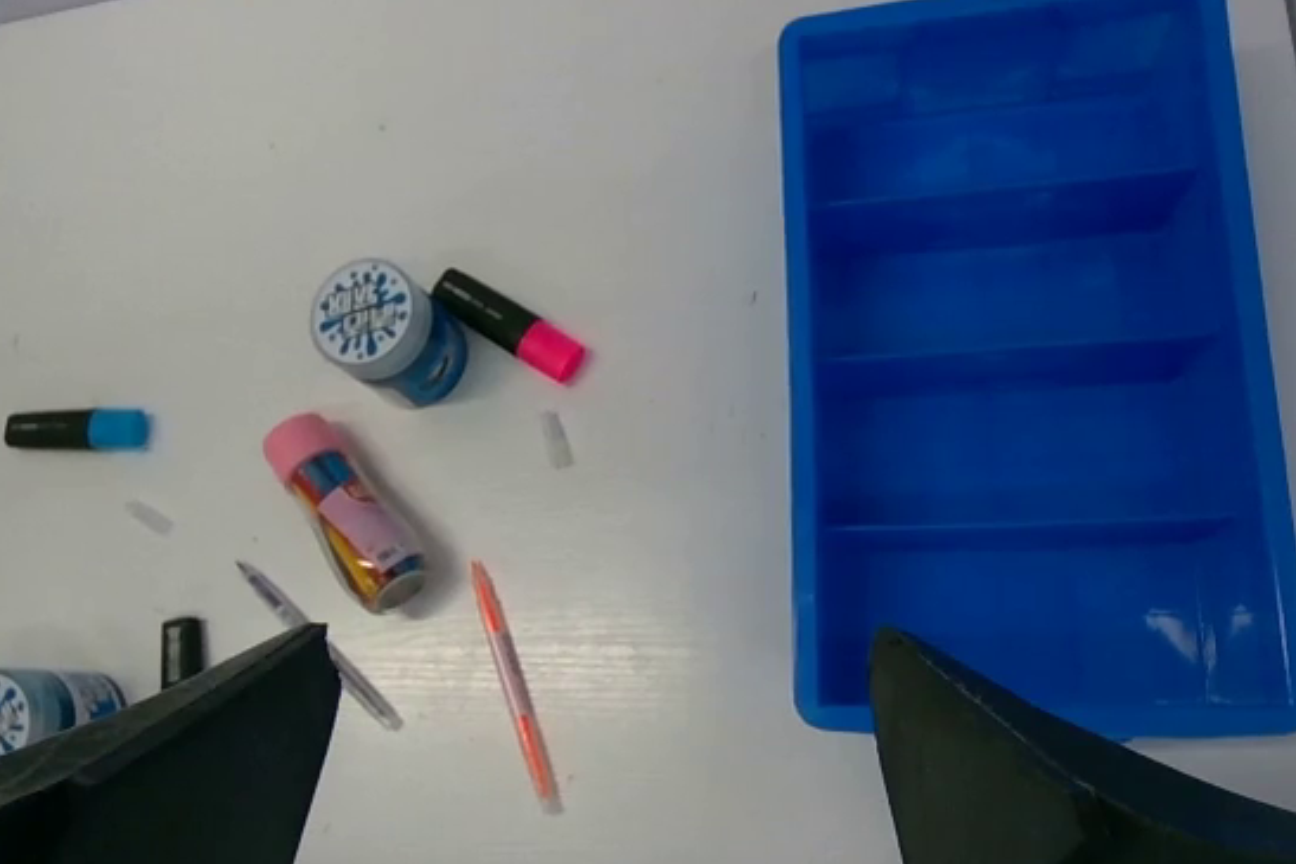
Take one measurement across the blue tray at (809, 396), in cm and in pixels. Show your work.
Actual span ≈ 19.8 cm
Edges: (790, 363), (1269, 351)
Apparent span = √((1269 − 790)² + (363 − 351)²) = 479 px
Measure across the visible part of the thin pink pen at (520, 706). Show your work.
Actual span ≈ 14.5 cm
Edges: (475, 561), (553, 812)
Apparent span = √((553 − 475)² + (812 − 561)²) = 263 px
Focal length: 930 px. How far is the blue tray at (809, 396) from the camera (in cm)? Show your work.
Distance = focal length × actual span / apparent span = 930 × 19.8 / 479 = 38.4 cm
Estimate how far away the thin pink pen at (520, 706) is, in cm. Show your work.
Distance = focal length × actual span / apparent span = 930 × 14.5 / 263 = 51.3 cm
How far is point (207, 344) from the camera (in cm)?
60.2
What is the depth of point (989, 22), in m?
0.45
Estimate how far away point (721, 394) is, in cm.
52.0
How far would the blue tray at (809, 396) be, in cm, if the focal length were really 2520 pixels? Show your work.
Distance = focal length × actual span / apparent span = 2520 × 19.8 / 479 = 104.2 cm
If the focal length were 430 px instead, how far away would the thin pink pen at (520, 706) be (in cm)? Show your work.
Distance = focal length × actual span / apparent span = 430 × 14.5 / 263 = 23.7 cm
